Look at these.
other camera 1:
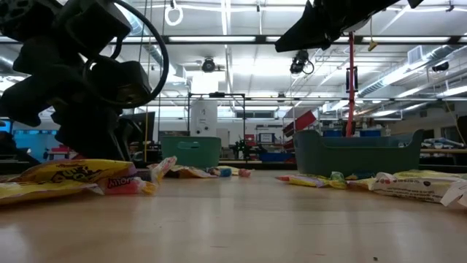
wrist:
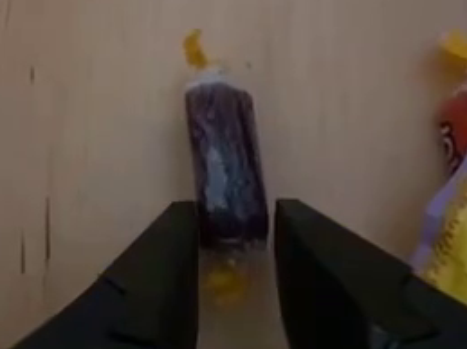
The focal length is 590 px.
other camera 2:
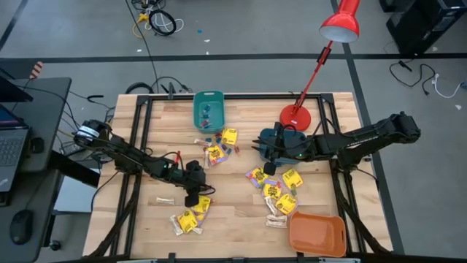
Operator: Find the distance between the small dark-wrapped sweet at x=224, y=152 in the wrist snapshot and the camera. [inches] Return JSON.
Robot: {"estimate_in": 4.3}
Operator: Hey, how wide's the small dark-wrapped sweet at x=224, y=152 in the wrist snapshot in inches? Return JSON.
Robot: {"estimate_in": 0.5}
